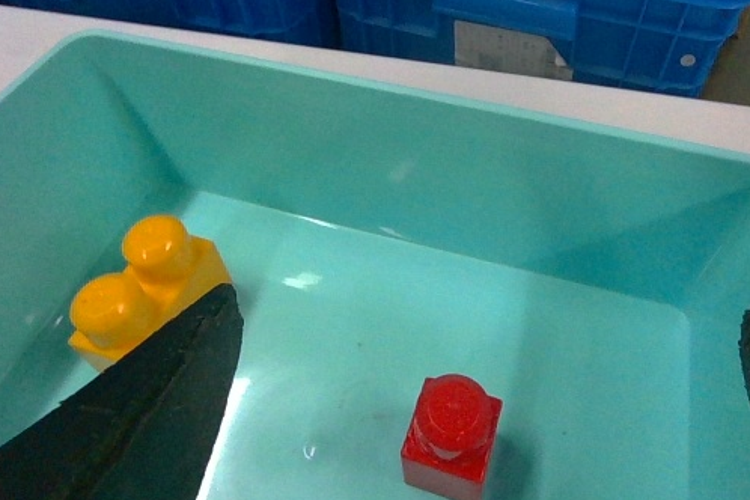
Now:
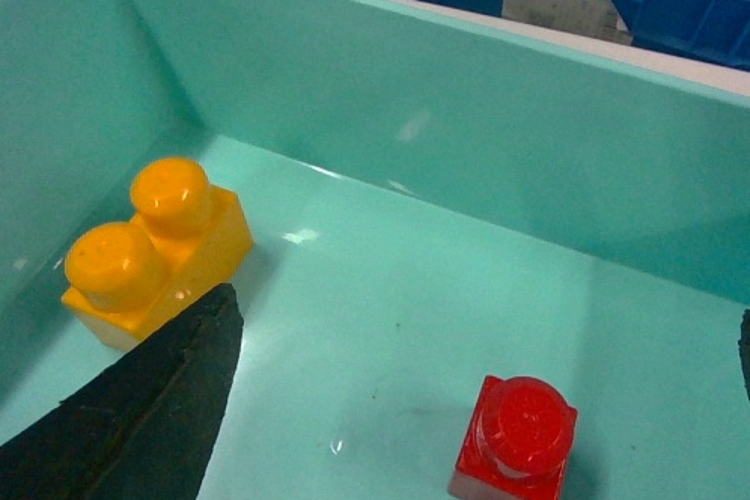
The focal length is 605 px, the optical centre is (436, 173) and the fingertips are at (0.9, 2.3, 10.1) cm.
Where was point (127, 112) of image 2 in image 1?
[117, 179]
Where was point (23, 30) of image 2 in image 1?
[25, 121]
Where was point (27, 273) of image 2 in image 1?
[36, 327]
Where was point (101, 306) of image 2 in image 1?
[102, 345]
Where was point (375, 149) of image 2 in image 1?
[335, 194]
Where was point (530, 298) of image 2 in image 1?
[474, 312]
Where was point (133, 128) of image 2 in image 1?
[123, 193]
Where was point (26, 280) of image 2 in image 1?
[35, 334]
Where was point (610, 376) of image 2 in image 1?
[544, 372]
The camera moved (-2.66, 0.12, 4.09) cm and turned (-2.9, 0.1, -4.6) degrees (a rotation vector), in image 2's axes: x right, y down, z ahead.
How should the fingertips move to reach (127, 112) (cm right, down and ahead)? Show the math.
Same point in image 1: (117, 179)
Lens distortion: small, but the parallax is too slight for a reliable depth
Depth by eye ≈ 27.0 cm
Right of the camera = (x - centre x) * depth / focal length = (127 - 436) * 27.0 / 605 = -13.8 cm
Down from the camera = (y - centre y) * depth / focal length = (112 - 173) * 27.0 / 605 = -2.7 cm
Offset = (right, down, depth) - fingertips = (-13.8, -2.7, 27.0) - (0.9, 2.3, 10.1) = (-14.7, -5.0, 16.9) cm
Would closing now pinch that exact spot? no
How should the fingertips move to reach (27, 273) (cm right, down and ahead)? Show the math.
Same point in image 1: (36, 327)
Lens distortion: small, but the parallax is too slight for a reliable depth
Depth by eye ≈ 24.7 cm
Right of the camera = (x - centre x) * depth / focal length = (27 - 436) * 24.7 / 605 = -16.7 cm
Down from the camera = (y - centre y) * depth / focal length = (273 - 173) * 24.7 / 605 = 4.1 cm
Offset = (right, down, depth) - fingertips = (-16.7, 4.1, 24.7) - (0.9, 2.3, 10.1) = (-17.6, 1.8, 14.6) cm
Would closing now pinch that exact spot? no
